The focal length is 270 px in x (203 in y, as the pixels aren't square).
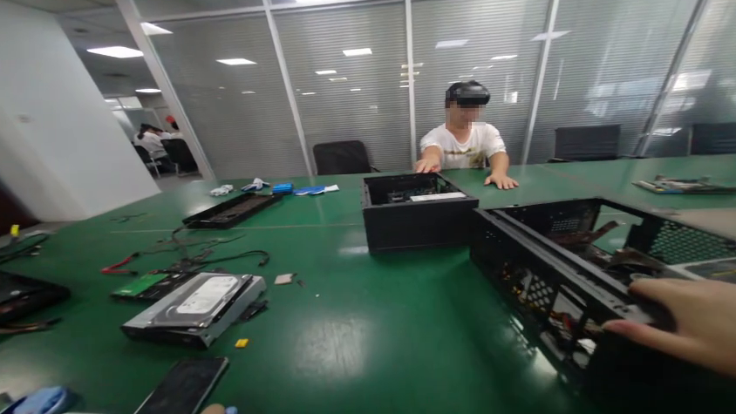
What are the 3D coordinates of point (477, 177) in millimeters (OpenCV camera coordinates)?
(654, -233, 1594)

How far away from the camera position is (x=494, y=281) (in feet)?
1.717

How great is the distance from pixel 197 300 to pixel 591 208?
0.829 m

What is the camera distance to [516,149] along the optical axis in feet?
8.677

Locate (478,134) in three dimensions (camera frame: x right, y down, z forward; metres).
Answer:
(0.625, -0.545, 1.520)

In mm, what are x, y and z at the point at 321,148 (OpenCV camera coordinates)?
(-411, -699, 2507)

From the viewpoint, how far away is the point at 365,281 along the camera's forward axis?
0.577 meters

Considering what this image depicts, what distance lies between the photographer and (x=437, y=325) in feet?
1.403

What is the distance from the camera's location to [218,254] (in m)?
0.780

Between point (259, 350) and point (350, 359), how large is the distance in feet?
0.491

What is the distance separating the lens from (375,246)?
0.681 meters

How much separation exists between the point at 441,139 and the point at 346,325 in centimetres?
129.6

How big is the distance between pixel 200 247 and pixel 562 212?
38.47 inches

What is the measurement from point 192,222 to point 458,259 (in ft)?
3.013

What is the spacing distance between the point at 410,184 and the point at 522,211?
442mm

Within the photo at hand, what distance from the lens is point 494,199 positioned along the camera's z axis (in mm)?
1638

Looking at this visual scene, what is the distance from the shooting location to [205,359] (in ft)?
1.338

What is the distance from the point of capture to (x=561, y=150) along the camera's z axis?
224.2 centimetres
